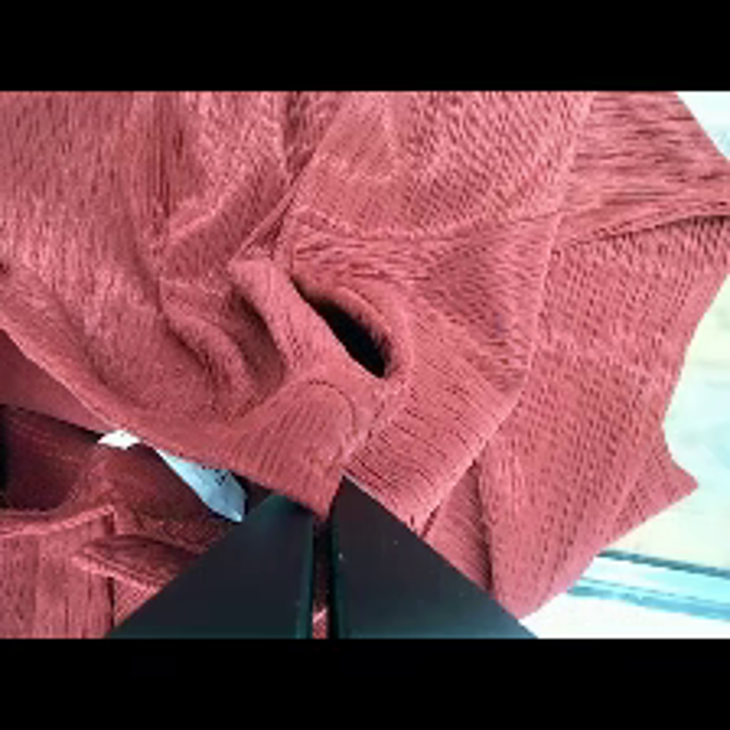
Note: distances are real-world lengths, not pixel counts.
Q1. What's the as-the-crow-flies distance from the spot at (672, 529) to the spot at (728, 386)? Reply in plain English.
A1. I get 7.4 cm.

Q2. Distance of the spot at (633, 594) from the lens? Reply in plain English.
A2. The spot at (633, 594) sits about 36.9 cm away.

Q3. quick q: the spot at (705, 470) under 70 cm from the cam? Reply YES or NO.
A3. YES

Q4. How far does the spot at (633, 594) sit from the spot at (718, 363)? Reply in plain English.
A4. 12.0 cm

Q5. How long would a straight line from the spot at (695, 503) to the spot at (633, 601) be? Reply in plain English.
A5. That's roughly 5.8 cm.

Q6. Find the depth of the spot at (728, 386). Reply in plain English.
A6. 33.1 cm or so.

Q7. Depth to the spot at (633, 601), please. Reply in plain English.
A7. 37.0 cm or so.

